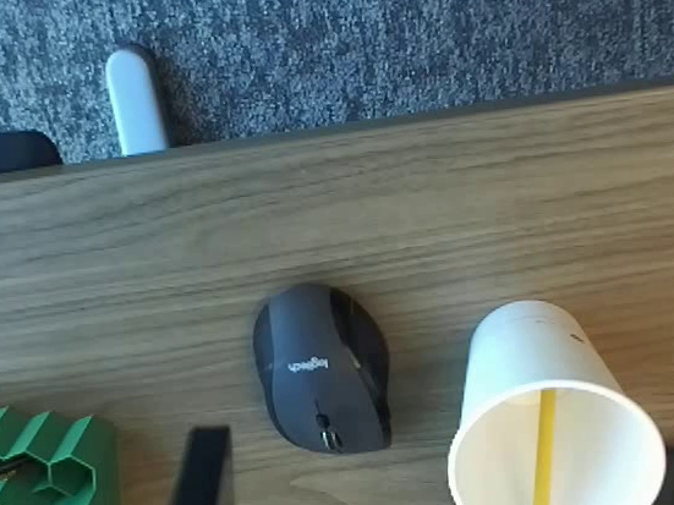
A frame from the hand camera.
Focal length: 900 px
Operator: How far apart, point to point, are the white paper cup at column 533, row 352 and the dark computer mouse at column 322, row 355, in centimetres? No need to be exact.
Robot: 11
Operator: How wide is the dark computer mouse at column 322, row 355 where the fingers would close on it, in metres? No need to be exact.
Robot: 0.07
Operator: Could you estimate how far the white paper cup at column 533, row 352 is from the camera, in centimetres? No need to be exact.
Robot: 41
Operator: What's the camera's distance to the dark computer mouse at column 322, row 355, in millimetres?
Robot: 452
